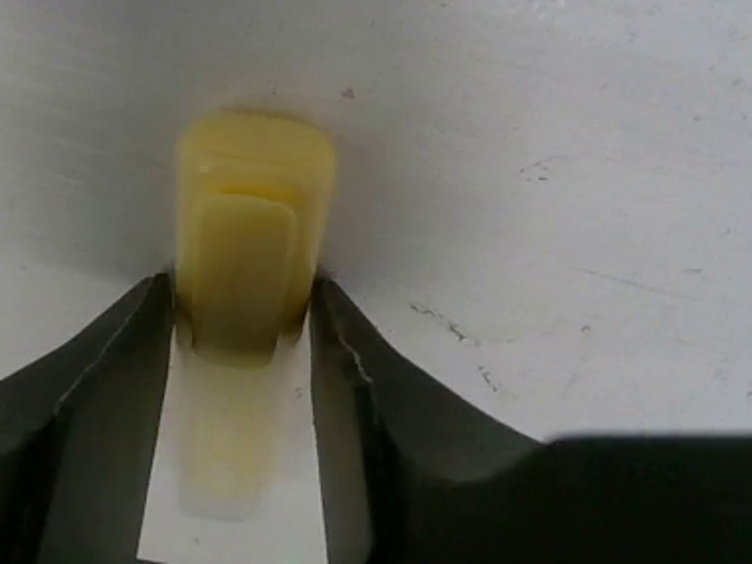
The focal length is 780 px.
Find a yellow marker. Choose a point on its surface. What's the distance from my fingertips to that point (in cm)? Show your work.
Where the fingertips would meet: at (238, 296), depth ~ 14.9 cm
Yellow marker: at (256, 169), depth ~ 11.7 cm
Forward = object depth - fingertip depth = 11.7 - 14.9 = -3.2 cm
Right of the fingertips ~ 0.4 cm
Down from the fingertips ~ -2.3 cm
Straight-line distance = sqrt(forward**2 + right**2 + down**2) = sqrt((-3.2)**2 + 0.4**2 + (-2.3)**2) = 4.0 cm
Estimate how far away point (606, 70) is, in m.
0.11
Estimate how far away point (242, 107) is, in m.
0.12
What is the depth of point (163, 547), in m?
0.24
